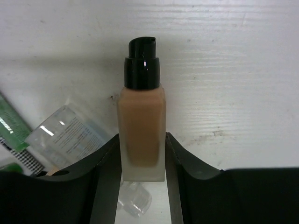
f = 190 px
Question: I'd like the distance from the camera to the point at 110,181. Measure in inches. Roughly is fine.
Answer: 4 inches

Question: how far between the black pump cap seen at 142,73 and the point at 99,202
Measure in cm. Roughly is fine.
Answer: 8 centimeters

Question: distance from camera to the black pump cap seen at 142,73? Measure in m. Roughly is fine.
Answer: 0.12 meters

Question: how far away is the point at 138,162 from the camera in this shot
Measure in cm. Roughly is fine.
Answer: 14 centimeters

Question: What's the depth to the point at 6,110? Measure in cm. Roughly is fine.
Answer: 16 centimeters

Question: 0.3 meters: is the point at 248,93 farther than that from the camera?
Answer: no

